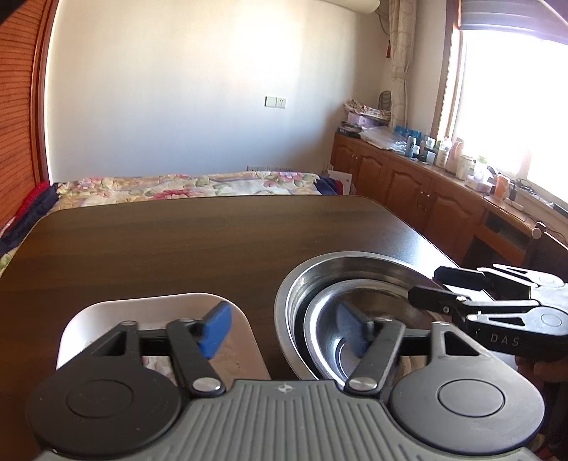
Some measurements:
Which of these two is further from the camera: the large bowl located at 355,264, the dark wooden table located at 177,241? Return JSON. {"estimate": "dark wooden table"}
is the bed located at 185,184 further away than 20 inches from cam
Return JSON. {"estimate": true}
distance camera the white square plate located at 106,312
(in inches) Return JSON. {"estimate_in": 6.7}
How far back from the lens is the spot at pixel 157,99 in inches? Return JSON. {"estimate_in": 59.1}
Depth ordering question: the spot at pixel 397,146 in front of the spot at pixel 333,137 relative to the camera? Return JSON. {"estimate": true}
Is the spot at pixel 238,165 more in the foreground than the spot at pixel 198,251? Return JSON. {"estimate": false}
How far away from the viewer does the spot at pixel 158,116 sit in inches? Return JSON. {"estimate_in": 62.0}
